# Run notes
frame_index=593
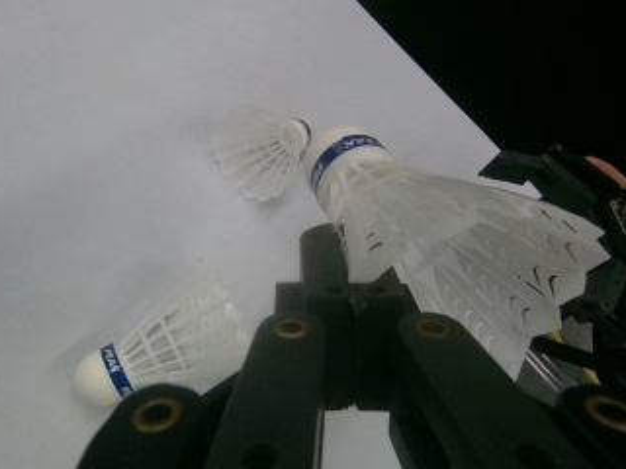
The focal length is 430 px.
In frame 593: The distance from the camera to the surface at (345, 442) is 254 millimetres.
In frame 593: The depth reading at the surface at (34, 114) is 247 millimetres.
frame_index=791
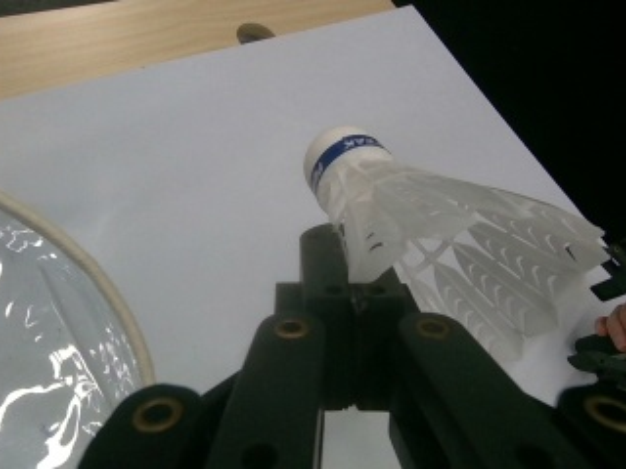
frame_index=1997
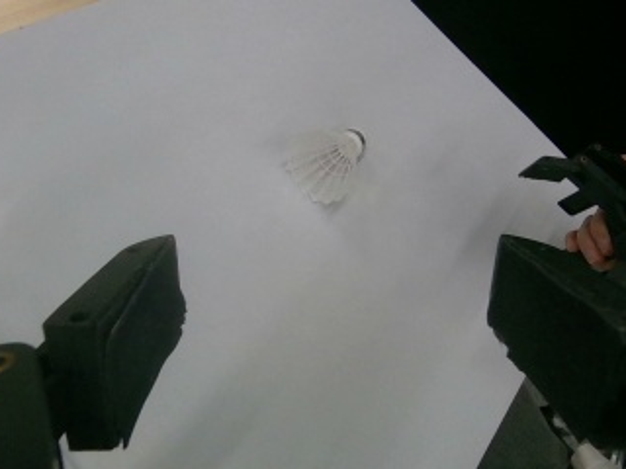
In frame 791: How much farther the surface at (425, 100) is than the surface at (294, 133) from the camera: 98 millimetres.
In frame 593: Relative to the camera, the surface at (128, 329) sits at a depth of 222 millimetres.
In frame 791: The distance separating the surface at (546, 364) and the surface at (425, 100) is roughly 323 millimetres.
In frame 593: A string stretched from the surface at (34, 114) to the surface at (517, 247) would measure 271 millimetres.
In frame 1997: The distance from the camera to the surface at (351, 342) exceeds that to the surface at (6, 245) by 68 millimetres.
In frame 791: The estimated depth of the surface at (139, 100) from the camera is 373 millimetres.
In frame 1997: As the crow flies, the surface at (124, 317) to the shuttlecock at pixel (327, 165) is 330 millimetres.
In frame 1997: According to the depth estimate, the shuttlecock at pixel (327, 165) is 388 millimetres from the camera.
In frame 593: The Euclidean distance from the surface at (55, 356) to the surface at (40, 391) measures 17 millimetres.
